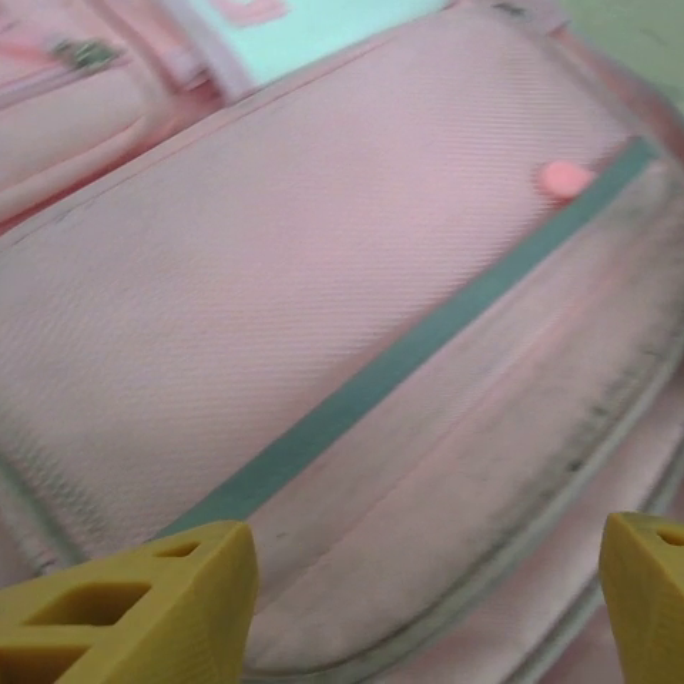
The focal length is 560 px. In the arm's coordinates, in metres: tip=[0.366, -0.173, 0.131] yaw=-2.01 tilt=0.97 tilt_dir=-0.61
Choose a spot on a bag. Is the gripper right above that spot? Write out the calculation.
Bag: pixel (382, 317)
Going straight down, the gripper lands at: (378, 568)
Offset right in the image ≈ -0.002 m
Offset up in the image ≈ 0.067 m
Image right, in the arm's axes = (cos(yaw), sin(yaw)) = (cos(-2.01), sin(-2.01)) = (-0.425, -0.905)
Image up, in the arm's axes = (-sin(yaw), cos(yaw)) = (0.905, -0.425)
Move = offset right × image right + offset up × image up = -0.002 × (-0.425, -0.905) + 0.067 × (0.905, -0.425) = (0.061, -0.027) m
Target = tip + move = (0.366, -0.173) + (0.061, -0.027) = (0.427, -0.200) m
Length of the move = √(0.061² + (-0.027)²) = 0.067 m
Lined up (within 0.02 m)? 0.067 ≥ 0.02, so no
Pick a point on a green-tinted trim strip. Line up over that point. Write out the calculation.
Green-tinted trim strip: pixel (308, 438)
Going straight down, the gripper lands at: (378, 568)
Offset right in the image ≈ -0.019 m
Offset up in the image ≈ 0.030 m
Image right, in the arm's axes = (cos(yaw), sin(yaw)) = (cos(-2.01), sin(-2.01)) = (-0.425, -0.905)
Image up, in the arm's axes = (-sin(yaw), cos(yaw)) = (0.905, -0.425)
Move = offset right × image right + offset up × image up = -0.019 × (-0.425, -0.905) + 0.030 × (0.905, -0.425) = (0.035, 0.004) m
Target = tip + move = (0.366, -0.173) + (0.035, 0.004) = (0.401, -0.169) m
Length of the move = √(0.035² + 0.004²) = 0.035 m
Lined up before the move (within 0.02 m)? 0.035 ≥ 0.02, so no
